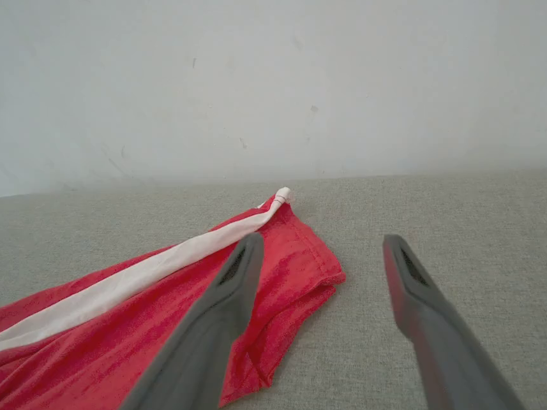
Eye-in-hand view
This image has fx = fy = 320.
Q: Distance, the spot at (452, 243) to the spot at (105, 143) (centimeters)? Roughly is fine. Just the number.
A: 58
Q: What distance is there between the spot at (389, 389) and the spot at (279, 278) (centimeters)? Roughly is fine. Just the number.
A: 11
Q: distance the spot at (195, 290) and the spot at (363, 396)
(Unit: centimeters) Roughly is fine. Just the number.
A: 15
Q: Determine whether the spot at (105, 143) or the spot at (279, 278) is closer to the camera.
A: spot at (279, 278)
Q: If you measured from the camera, would the spot at (195, 290) or the spot at (416, 30) be closer?
A: spot at (195, 290)
